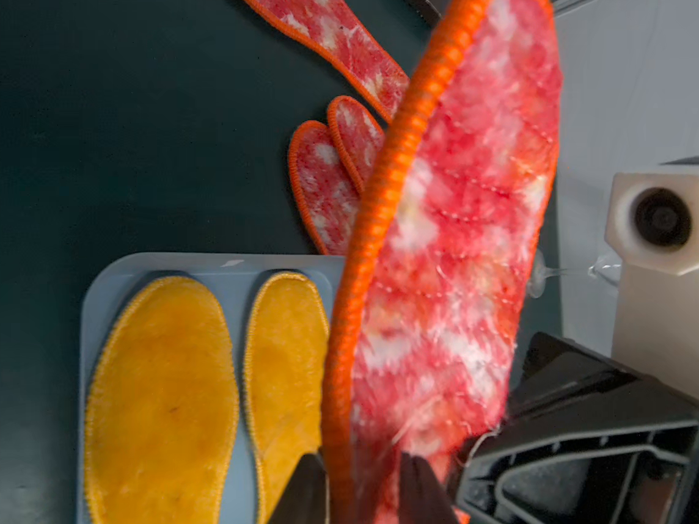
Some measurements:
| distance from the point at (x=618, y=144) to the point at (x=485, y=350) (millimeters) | 684 |
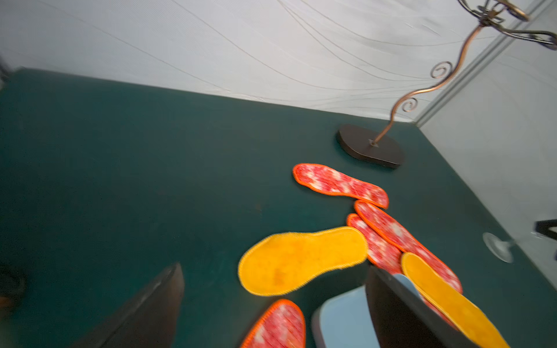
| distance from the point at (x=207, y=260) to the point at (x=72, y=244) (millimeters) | 164 |
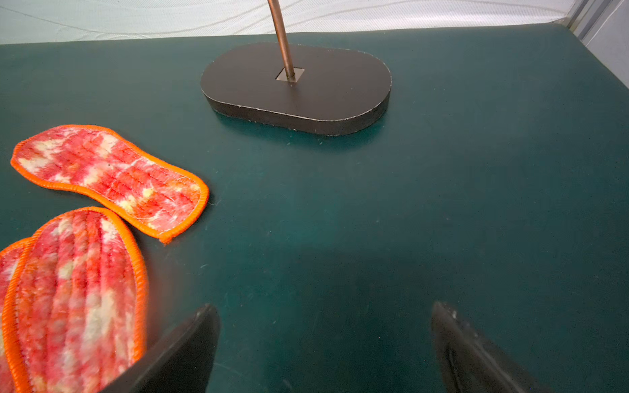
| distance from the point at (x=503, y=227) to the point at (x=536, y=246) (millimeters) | 22 |
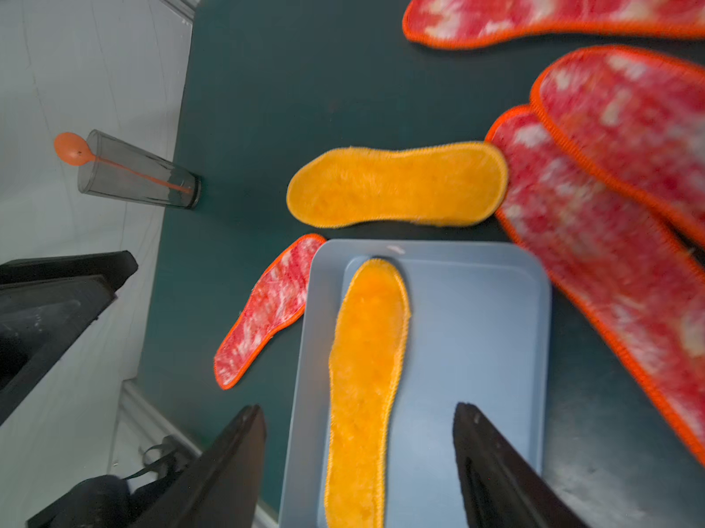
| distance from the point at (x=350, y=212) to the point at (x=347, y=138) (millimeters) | 80 |
